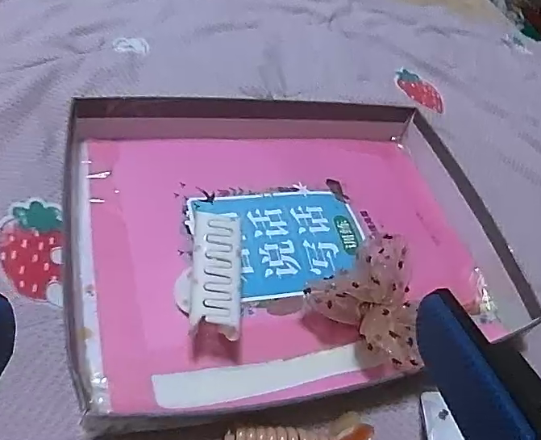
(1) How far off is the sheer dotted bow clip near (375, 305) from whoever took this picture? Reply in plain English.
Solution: In camera coordinates, the sheer dotted bow clip near (375, 305) has a depth of 300 mm.
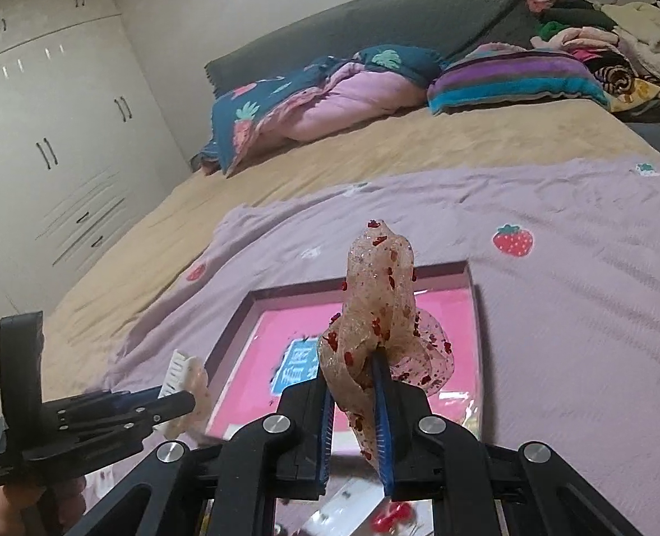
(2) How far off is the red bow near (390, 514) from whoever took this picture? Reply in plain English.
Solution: In camera coordinates, the red bow near (390, 514) has a depth of 203 mm.
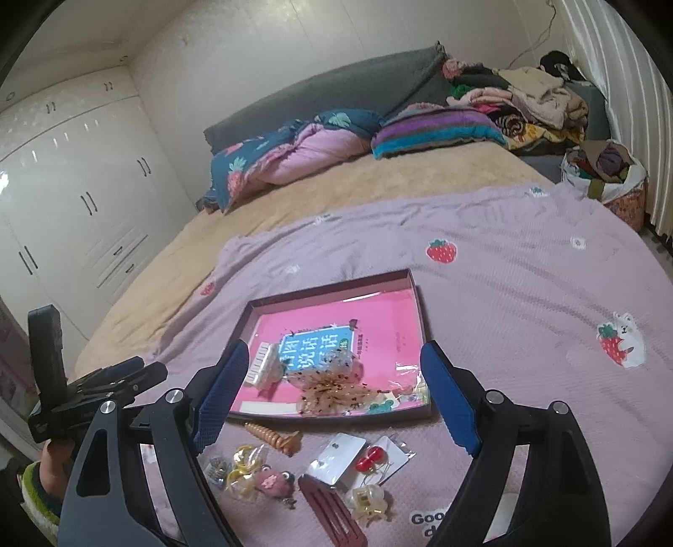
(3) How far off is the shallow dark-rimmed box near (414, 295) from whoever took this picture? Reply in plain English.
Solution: In camera coordinates, the shallow dark-rimmed box near (414, 295) has a depth of 369 mm.
